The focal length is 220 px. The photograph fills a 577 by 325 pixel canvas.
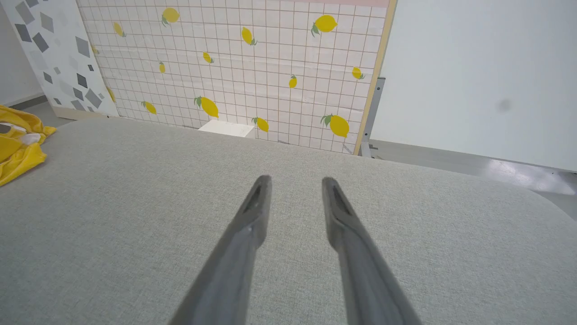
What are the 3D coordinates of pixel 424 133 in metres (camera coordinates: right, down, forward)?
(0.629, -0.128, 1.029)

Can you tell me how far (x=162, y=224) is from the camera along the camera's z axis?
0.867ft

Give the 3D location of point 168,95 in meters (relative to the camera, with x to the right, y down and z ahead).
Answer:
(-0.572, -0.310, 1.041)

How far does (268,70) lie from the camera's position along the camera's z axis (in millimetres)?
866

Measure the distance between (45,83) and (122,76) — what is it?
1.990 ft

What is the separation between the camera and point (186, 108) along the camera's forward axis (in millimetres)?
1053

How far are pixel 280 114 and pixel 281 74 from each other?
165 mm

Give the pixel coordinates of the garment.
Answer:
(18, 149)

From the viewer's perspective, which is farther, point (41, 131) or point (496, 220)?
point (41, 131)

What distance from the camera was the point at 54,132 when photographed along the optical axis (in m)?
0.463

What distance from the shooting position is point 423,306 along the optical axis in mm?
203

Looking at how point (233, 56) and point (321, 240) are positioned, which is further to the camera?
point (233, 56)

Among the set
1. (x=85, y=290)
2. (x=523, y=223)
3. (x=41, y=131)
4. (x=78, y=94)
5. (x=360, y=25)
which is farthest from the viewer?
(x=78, y=94)

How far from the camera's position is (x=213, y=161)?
384 mm

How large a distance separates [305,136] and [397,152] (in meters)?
0.493

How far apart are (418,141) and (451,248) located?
0.919 m

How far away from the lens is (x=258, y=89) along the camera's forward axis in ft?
3.015

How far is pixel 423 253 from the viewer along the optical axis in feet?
0.827
